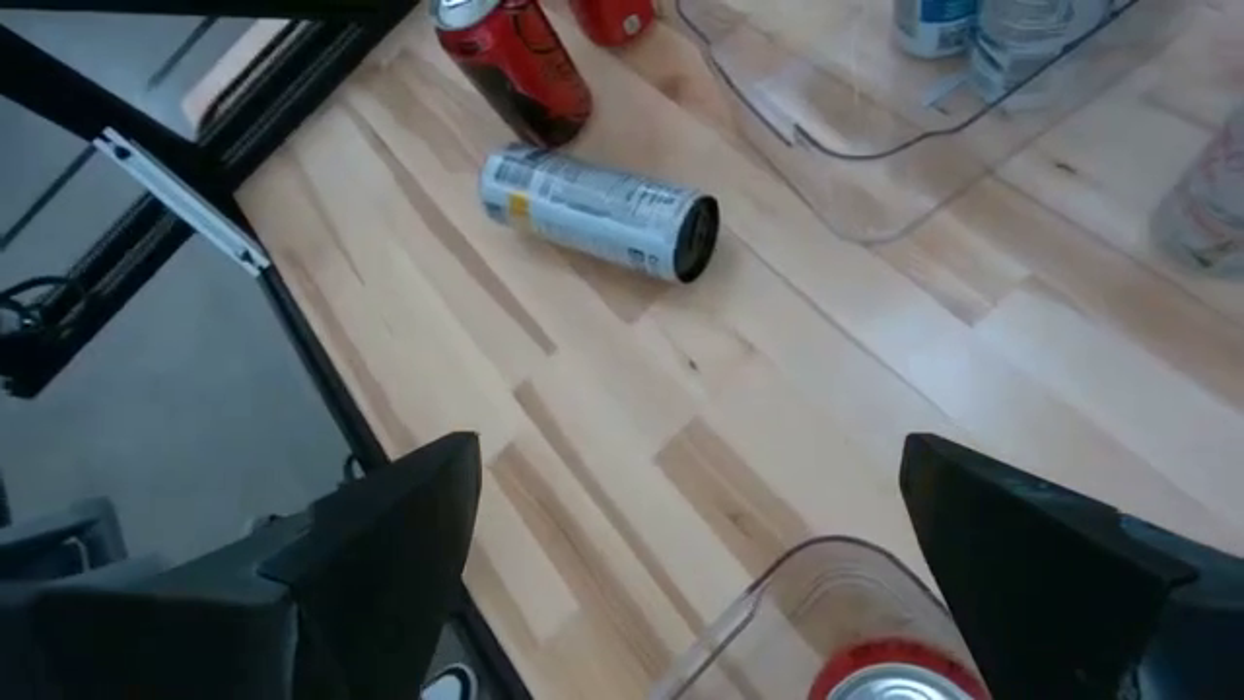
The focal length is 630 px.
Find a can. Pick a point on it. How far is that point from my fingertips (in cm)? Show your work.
Where the fingertips would meet: at (693, 462), depth ≈ 10.9 cm
Can: at (642, 222), depth ≈ 36.6 cm
Forward = object depth - fingertip depth = 36.6 - 10.9 = 25.7 cm
Right of the fingertips ≈ -0.5 cm
Down from the fingertips ≈ -9.5 cm
Total distance = √(forward² + right² + down²) = √(25.7² + (-0.5)² + (-9.5)²) = 27.4 cm
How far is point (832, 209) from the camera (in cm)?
38.6
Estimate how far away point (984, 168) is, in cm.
36.0
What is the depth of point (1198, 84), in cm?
33.3
